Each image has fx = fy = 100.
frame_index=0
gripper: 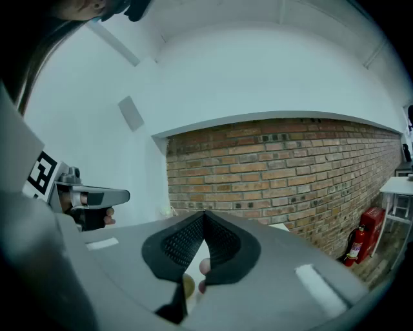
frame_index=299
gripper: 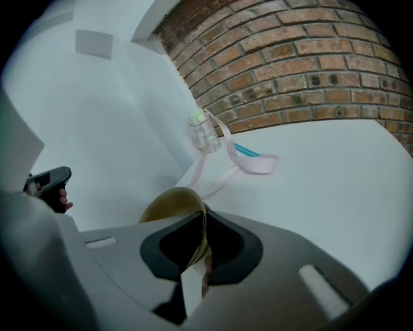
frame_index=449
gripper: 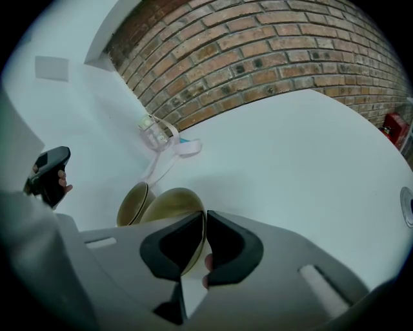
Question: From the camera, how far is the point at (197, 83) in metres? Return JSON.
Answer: {"result_m": 0.349}

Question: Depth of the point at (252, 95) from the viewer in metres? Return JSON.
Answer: {"result_m": 0.345}

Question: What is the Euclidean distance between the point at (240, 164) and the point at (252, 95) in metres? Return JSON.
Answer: {"result_m": 0.363}

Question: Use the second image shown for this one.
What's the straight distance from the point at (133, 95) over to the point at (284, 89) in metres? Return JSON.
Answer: {"result_m": 0.640}

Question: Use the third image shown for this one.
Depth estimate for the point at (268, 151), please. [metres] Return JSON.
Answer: {"result_m": 0.172}

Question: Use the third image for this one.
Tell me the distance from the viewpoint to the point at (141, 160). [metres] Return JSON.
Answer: {"result_m": 0.488}

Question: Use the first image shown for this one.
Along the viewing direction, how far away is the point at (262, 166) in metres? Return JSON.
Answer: {"result_m": 0.557}

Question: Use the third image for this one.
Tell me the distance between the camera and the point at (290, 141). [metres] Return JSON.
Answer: {"result_m": 0.158}

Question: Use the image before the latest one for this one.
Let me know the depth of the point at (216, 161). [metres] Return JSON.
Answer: {"result_m": 0.347}

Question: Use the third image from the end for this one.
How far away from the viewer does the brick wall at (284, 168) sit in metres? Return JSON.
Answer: {"result_m": 0.518}

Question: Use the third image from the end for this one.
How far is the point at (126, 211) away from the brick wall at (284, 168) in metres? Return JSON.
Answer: {"result_m": 1.074}

